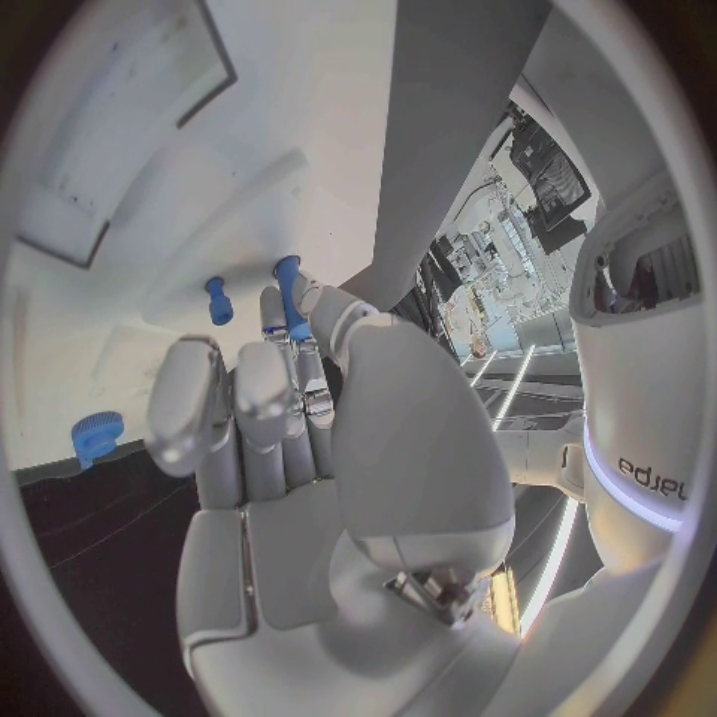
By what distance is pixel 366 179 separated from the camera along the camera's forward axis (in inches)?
4.47

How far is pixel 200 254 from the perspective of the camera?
0.262 feet

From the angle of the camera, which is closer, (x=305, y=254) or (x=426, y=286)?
(x=305, y=254)

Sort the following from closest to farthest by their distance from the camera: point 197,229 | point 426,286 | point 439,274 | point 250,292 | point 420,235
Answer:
point 197,229 < point 250,292 < point 420,235 < point 426,286 < point 439,274

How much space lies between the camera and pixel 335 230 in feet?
0.47

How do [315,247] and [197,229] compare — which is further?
[315,247]

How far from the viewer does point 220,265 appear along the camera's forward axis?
0.310ft

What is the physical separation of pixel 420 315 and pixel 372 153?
0.67 metres

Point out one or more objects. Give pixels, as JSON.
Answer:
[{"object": "small blue peg", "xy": [287, 299]}]

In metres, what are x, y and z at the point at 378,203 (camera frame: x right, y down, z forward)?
(0.022, -0.099, 0.143)

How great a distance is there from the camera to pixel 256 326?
0.598 feet

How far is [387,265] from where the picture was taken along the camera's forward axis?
0.914 feet

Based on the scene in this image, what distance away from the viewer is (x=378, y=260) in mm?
245

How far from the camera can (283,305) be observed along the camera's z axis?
0.418ft

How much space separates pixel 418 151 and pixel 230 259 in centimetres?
13.9

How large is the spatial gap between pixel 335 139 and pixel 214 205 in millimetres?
62

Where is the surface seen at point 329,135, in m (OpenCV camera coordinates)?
(-0.010, -0.084, 0.073)

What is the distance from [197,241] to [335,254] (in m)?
0.12
